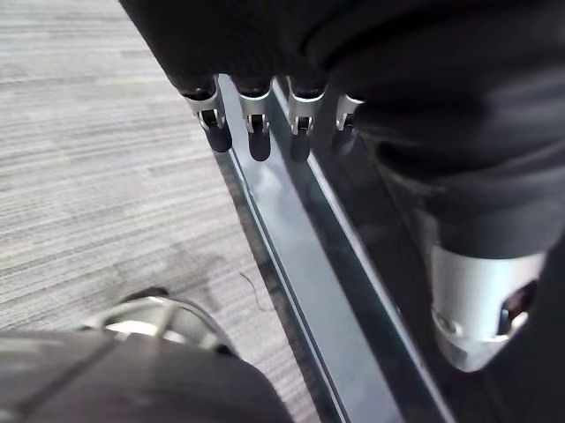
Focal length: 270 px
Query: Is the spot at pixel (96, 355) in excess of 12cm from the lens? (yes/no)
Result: yes
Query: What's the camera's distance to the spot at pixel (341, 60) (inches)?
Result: I'd estimate 2.4in.
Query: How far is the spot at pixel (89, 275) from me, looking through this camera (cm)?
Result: 48.5cm from the camera.
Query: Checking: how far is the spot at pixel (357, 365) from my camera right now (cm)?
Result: 49.9cm from the camera.
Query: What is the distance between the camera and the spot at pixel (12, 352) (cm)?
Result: It's 14.7cm away.
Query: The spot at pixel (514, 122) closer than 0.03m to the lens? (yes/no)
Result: no
